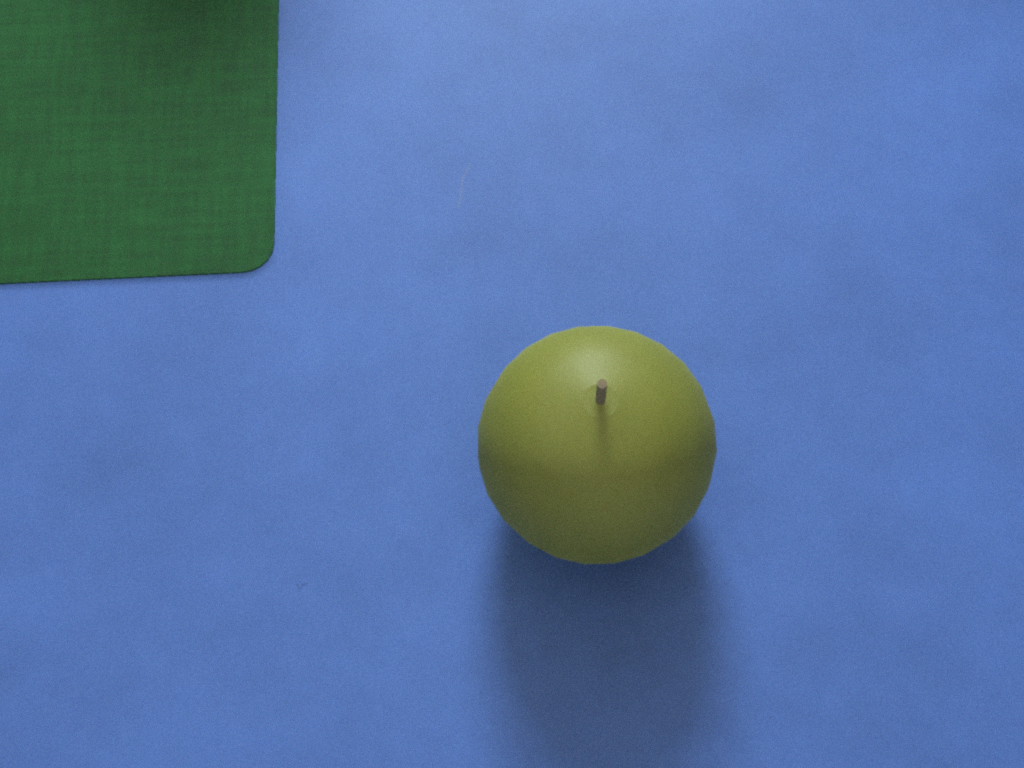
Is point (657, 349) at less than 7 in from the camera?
No.

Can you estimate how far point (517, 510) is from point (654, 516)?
1.4 in.

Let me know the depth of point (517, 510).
15.8 in.

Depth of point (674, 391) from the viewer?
15.7 in.

